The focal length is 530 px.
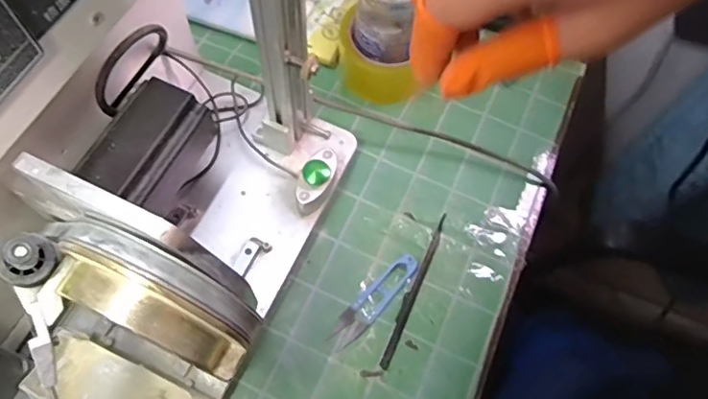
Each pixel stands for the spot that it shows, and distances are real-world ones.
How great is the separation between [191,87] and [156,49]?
0.068m

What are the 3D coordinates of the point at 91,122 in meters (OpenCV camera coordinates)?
(-0.203, -0.060, 0.412)

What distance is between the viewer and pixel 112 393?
15.97 inches

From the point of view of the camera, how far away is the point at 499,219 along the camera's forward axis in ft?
1.653

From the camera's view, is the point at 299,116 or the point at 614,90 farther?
the point at 614,90

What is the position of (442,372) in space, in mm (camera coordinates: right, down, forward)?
(75, 146, 449)

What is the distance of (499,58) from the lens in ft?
0.732

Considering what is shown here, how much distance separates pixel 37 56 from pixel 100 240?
10.4 cm

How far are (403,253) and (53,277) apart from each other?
11.13 inches

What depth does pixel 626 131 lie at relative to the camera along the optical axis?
75.1 centimetres

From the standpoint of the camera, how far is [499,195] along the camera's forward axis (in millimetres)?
517

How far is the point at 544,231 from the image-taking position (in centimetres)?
66.8

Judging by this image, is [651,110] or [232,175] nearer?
[232,175]

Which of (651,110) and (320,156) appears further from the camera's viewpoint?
(651,110)

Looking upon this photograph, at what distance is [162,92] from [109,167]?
0.069 m

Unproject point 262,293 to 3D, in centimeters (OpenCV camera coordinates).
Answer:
(-7.6, 7.8, 44.5)

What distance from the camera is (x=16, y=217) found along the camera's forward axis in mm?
364

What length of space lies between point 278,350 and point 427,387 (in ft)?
0.419

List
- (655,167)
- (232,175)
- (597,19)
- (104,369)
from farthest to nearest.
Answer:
(655,167) > (232,175) > (104,369) > (597,19)

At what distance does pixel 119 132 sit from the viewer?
0.385 m

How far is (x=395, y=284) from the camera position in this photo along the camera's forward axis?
0.477m

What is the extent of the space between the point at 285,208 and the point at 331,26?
0.710 feet

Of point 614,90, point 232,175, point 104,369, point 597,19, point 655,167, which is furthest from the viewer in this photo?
point 614,90
